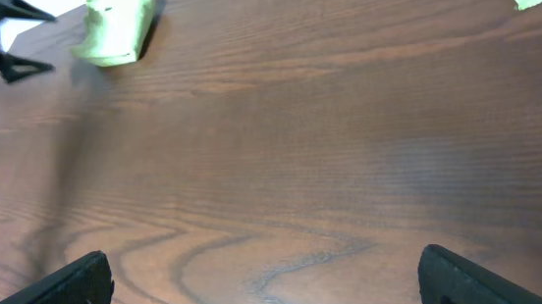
Quick one: depth of the spot at x=134, y=201?
Approximately 39.2 centimetres
checking depth order, the spot at x=182, y=91 or the spot at x=120, y=260 nearer the camera?
The spot at x=120, y=260
depth from camera for the spot at x=103, y=13
Approximately 54.8 centimetres
Which of the spot at x=260, y=182 or the spot at x=6, y=223 is the shorter distance from the camera?
The spot at x=260, y=182
does the camera sit more than 20 centimetres from the spot at x=87, y=207
(Y/N)
Y
How far do you reckon the spot at x=134, y=201 is from the spot at x=182, y=91?
Approximately 16.2 centimetres
